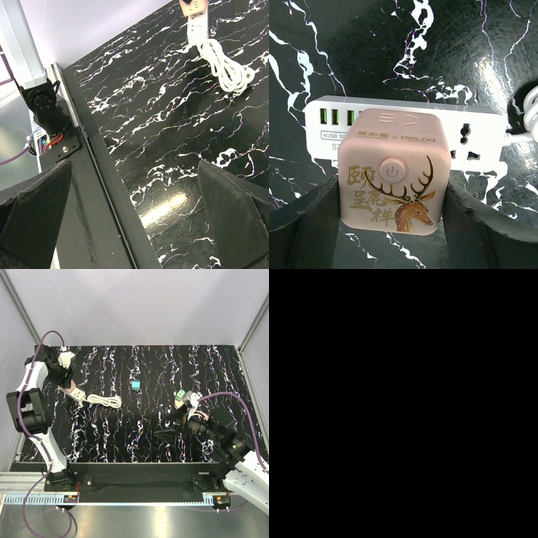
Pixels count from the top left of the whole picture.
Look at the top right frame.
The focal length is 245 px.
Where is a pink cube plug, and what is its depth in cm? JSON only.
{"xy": [392, 157], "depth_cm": 11.9}
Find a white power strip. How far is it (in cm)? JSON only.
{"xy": [476, 135], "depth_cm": 19.1}
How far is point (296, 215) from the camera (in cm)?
8.5
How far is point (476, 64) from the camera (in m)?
0.202
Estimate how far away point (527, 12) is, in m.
0.188
